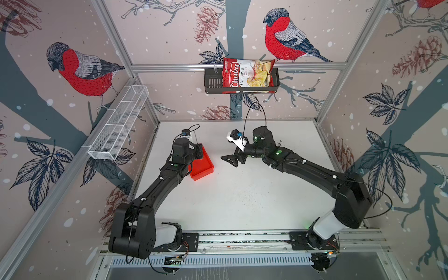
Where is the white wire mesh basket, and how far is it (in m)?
(122, 118), 0.815 m
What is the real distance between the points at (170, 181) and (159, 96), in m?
0.73
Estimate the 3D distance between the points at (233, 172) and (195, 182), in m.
0.22
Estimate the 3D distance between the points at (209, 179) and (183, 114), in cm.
53.8
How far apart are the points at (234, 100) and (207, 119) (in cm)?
26.0
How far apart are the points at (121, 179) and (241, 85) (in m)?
0.80
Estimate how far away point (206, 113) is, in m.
1.24
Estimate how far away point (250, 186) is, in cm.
91.5
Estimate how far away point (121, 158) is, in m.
0.89
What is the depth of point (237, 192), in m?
0.89
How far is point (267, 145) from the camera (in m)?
0.62
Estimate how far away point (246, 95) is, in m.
1.13
